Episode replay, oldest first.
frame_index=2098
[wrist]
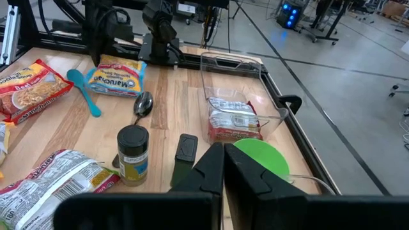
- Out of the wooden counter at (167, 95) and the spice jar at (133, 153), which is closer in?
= spice jar
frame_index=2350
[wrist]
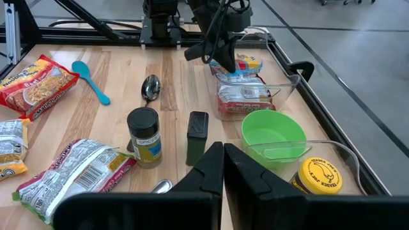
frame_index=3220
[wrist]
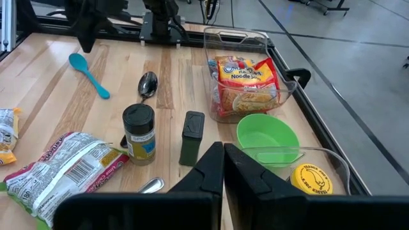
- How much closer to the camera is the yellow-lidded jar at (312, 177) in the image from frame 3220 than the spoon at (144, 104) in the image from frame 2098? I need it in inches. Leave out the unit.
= 9
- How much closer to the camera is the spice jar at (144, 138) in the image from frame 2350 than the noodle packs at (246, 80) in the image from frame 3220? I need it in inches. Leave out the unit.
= 5
